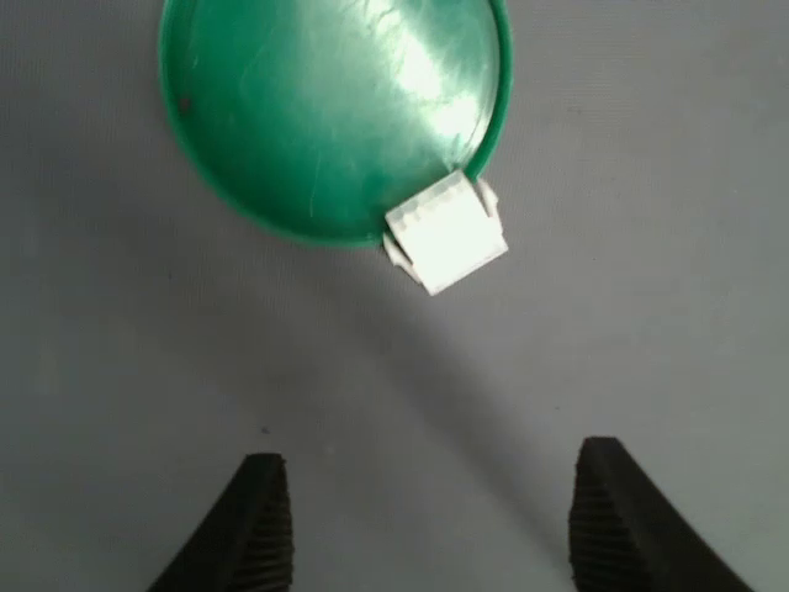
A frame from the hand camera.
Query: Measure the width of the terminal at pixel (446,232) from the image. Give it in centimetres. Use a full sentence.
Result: The estimated width of the terminal at pixel (446,232) is 3.0 centimetres.
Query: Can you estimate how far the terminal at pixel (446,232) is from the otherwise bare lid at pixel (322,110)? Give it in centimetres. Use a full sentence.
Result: A string stretched from the otherwise bare lid at pixel (322,110) to the terminal at pixel (446,232) would measure 4.4 centimetres.
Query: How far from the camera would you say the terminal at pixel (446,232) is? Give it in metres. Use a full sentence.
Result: Along the camera's viewing axis, the terminal at pixel (446,232) is 0.183 metres out.
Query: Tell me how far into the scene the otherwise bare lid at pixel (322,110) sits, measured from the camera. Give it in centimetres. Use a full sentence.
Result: The distance between the lens and the otherwise bare lid at pixel (322,110) is 18.9 centimetres.
